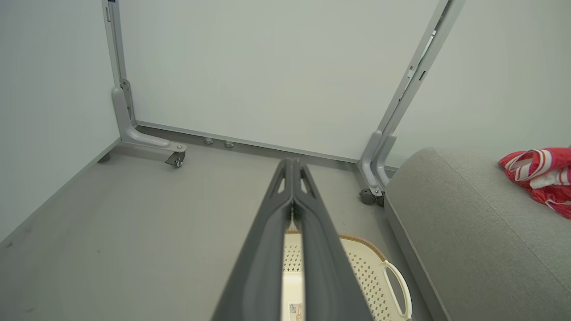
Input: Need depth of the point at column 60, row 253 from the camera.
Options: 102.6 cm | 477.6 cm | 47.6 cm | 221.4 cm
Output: 47.6 cm
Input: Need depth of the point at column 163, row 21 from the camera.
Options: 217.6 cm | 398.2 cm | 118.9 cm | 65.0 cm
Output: 65.0 cm
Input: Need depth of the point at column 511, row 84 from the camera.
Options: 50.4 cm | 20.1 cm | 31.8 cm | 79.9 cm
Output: 79.9 cm
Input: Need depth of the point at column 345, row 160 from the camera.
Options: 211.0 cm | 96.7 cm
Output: 96.7 cm
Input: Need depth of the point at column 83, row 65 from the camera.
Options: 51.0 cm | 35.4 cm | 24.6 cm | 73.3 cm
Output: 51.0 cm
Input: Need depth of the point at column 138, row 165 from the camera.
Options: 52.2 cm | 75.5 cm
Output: 75.5 cm
